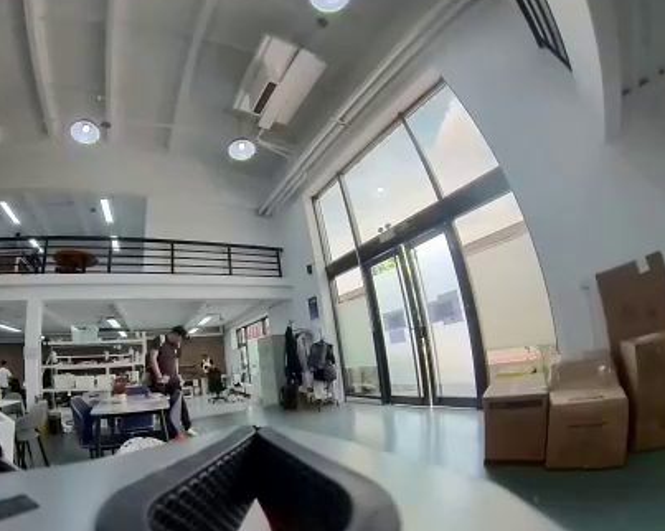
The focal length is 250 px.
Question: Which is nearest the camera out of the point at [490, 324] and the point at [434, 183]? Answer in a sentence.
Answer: Measured from the camera, the closer of the point at [490, 324] and the point at [434, 183] is the point at [490, 324].

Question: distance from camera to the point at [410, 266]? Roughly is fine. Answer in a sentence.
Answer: The point at [410, 266] sits 3.8 metres from the camera.

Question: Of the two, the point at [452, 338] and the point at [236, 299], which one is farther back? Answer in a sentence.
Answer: Of the point at [452, 338] and the point at [236, 299], the one with the larger depth is the point at [236, 299].

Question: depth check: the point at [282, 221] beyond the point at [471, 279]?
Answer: Yes.

